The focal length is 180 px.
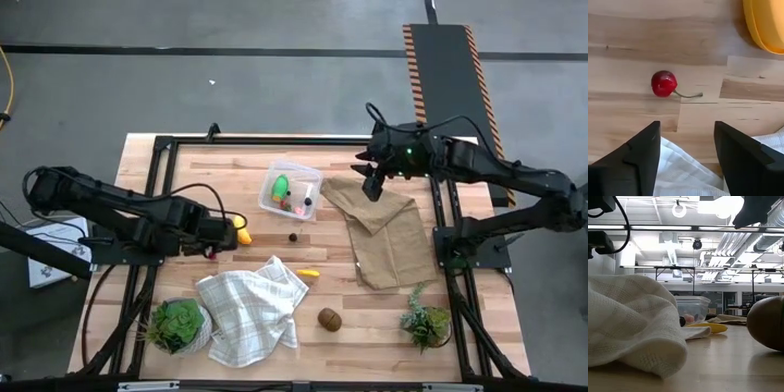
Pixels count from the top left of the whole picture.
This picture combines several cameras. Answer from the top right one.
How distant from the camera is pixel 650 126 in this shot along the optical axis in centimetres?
9.4

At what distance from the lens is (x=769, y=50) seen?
15.6 cm

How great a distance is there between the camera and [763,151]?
0.230 ft

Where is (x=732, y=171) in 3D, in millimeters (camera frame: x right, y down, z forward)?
(21, 33, 81)

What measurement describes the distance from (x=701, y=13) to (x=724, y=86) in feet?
0.239

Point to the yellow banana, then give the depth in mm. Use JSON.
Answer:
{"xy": [772, 24], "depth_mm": 136}

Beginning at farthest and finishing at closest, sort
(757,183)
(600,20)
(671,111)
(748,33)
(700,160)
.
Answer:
(700,160)
(671,111)
(748,33)
(600,20)
(757,183)

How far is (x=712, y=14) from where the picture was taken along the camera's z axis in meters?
0.154

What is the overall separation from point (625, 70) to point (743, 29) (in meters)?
0.114

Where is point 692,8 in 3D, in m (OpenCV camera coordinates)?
(0.005, -0.075, 0.150)

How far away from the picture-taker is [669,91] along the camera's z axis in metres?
0.161

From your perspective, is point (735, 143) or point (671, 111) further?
point (671, 111)

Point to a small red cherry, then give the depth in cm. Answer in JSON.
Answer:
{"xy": [664, 84], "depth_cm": 15.8}

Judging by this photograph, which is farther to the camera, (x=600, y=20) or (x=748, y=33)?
(x=748, y=33)

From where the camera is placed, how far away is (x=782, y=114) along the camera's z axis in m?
0.209

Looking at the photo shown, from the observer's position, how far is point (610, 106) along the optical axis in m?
0.174

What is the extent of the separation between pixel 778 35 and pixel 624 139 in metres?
0.176

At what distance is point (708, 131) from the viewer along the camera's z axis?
0.204 metres

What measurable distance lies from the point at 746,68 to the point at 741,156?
0.125 meters
